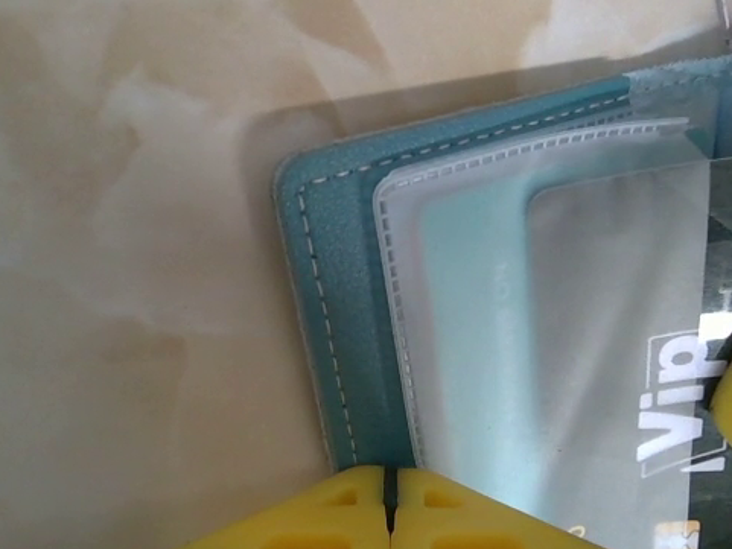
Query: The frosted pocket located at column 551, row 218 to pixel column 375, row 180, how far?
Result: 2.7 cm
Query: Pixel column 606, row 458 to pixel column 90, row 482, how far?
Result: 8.0 cm
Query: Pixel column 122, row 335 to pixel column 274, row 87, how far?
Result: 3.6 cm
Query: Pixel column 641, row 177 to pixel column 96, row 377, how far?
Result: 7.8 cm
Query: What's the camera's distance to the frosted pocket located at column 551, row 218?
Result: 8.5 cm
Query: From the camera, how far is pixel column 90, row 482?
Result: 7.8 cm
